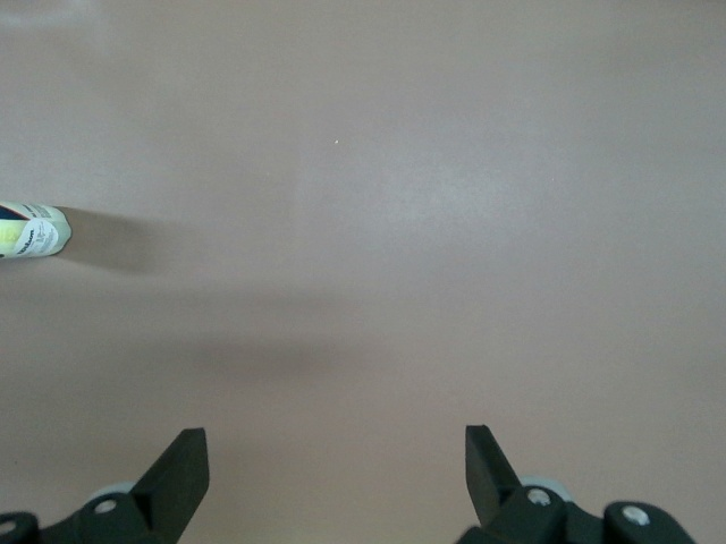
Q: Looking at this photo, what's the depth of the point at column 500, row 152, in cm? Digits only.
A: 62.5
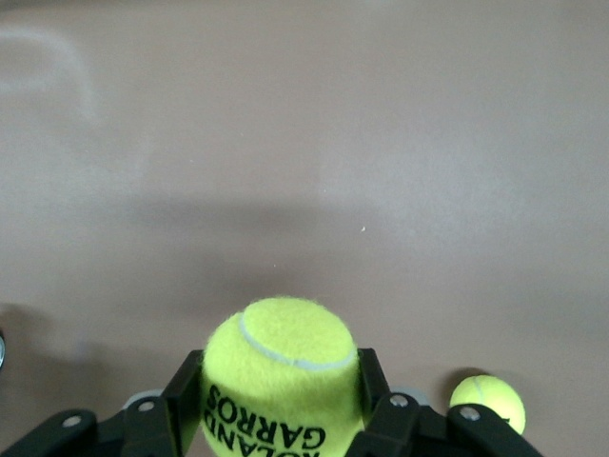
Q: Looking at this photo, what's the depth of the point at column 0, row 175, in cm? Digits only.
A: 44.6
